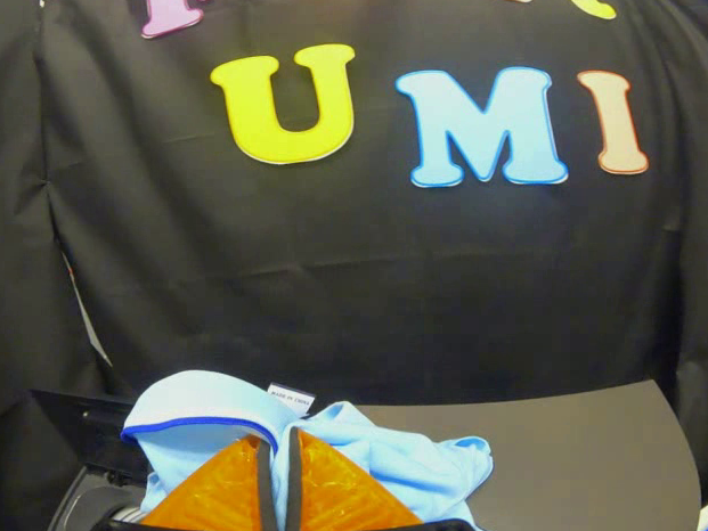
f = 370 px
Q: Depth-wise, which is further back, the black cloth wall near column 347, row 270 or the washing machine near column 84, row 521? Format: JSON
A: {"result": "black cloth wall"}
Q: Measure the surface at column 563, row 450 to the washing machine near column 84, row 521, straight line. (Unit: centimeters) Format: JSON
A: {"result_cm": 71}
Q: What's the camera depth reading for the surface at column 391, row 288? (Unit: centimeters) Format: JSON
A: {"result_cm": 89}
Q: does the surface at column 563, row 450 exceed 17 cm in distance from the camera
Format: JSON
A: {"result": true}
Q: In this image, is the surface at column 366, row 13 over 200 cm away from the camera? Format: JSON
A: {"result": false}
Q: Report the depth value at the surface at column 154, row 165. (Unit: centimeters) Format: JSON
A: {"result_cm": 77}
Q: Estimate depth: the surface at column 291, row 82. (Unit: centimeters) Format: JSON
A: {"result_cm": 76}
